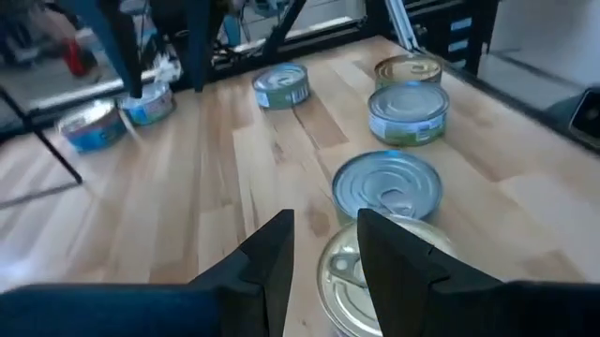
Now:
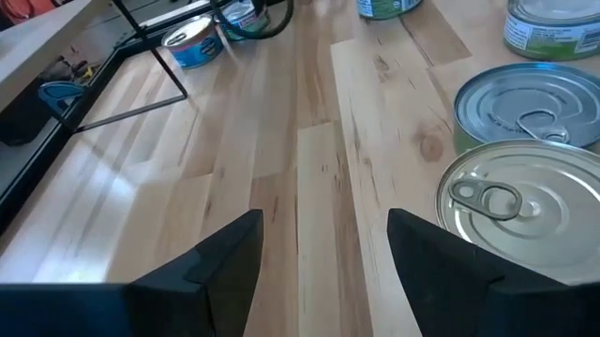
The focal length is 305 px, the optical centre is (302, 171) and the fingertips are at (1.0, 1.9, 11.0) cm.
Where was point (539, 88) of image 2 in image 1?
[392, 170]
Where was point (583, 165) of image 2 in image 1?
[420, 232]
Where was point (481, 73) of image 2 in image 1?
[351, 159]
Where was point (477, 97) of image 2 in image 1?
[350, 179]
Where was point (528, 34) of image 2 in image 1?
[384, 126]
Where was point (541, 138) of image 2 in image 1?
[396, 212]
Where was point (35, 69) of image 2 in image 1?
out of view
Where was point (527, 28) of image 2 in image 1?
[382, 122]
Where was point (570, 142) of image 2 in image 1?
[414, 214]
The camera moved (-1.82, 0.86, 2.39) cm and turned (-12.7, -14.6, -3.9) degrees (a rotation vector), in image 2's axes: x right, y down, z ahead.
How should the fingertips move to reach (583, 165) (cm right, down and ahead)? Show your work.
Same point in image 1: (420, 232)
Lens distortion: small
With the camera's turn undone = (420, 232) rotated by (12.7, 14.6, 3.9) degrees = (514, 179)
Parallax in x = 514 - 583 = -69 px
Pixels from centre = 514 - 302 = 212 px
Depth = (focal length × move right - pixels from centre × move ahead) / parallax = (305 × (-1.82) - 212 × 2.39) / (-69) = (-555.1 - 506.68) / (-69) = -1061.78 / (-69) = 15.4 cm
Right of the camera ≈ 14.4 cm
Down from the camera ≈ -0.3 cm
From the fingertips = (right, down, depth) - fingertips = (14.4, -0.3, 15.4) - (1.0, 1.9, 11.0) = (13.4, -2.2, 4.4) cm
Between the fingers? no
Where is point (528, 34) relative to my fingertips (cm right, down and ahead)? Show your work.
Same point in image 1: (384, 126)
Lens distortion: small, but the point shifts too little to triangulate reliably
Estimated depth ≈ 24.9 cm
Right of the camera ≈ 18.8 cm
Down from the camera ≈ -11.4 cm
From the fingertips = (right, down, depth) - fingertips = (18.8, -11.4, 24.9) - (1.0, 1.9, 11.0) = (17.8, -13.3, 13.9) cm
Between the fingers? no
